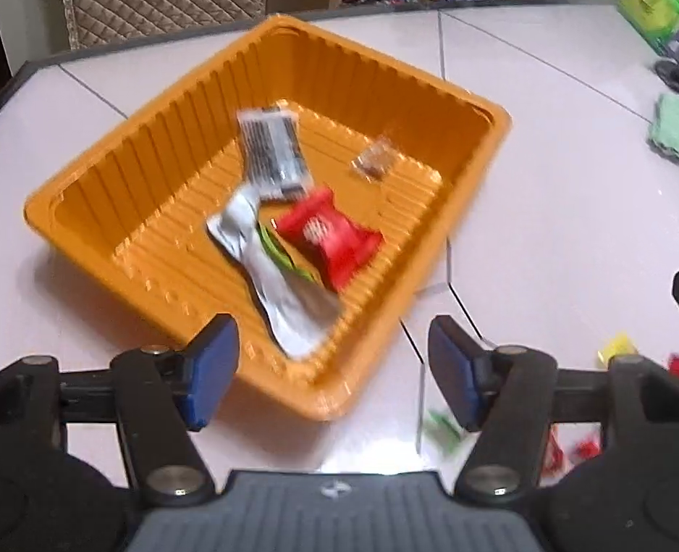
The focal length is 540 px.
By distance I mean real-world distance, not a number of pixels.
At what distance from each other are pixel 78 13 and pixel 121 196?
83.7 centimetres

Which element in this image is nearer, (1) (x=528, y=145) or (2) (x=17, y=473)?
(2) (x=17, y=473)

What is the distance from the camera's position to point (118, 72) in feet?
1.471

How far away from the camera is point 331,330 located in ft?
1.057

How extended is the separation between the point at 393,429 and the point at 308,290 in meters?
0.096

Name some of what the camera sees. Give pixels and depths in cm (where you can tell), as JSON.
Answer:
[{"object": "tissue box", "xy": [664, 15], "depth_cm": 58.1}, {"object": "red packet", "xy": [328, 240], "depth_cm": 33.9}, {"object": "small clear wrapper", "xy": [375, 158]}, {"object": "silver wrapper", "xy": [277, 294], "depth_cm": 32.2}, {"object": "orange ribbed tray", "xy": [118, 171], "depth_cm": 32.0}]

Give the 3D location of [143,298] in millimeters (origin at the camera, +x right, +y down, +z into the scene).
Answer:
(-96, 13, 254)

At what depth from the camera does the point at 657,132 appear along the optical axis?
0.478m

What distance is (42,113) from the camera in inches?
16.11

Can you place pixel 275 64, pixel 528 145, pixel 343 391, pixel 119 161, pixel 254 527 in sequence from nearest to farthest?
pixel 254 527, pixel 343 391, pixel 119 161, pixel 275 64, pixel 528 145

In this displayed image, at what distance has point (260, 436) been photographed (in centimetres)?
29.4

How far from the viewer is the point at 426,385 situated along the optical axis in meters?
0.323

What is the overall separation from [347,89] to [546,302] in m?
0.228

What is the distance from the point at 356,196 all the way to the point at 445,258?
0.080 metres

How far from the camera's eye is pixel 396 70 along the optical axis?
1.275ft

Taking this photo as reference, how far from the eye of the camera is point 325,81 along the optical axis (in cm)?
42.0

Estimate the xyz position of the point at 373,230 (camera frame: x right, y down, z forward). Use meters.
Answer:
(0.022, -0.029, 0.349)

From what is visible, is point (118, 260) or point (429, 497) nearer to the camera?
point (429, 497)
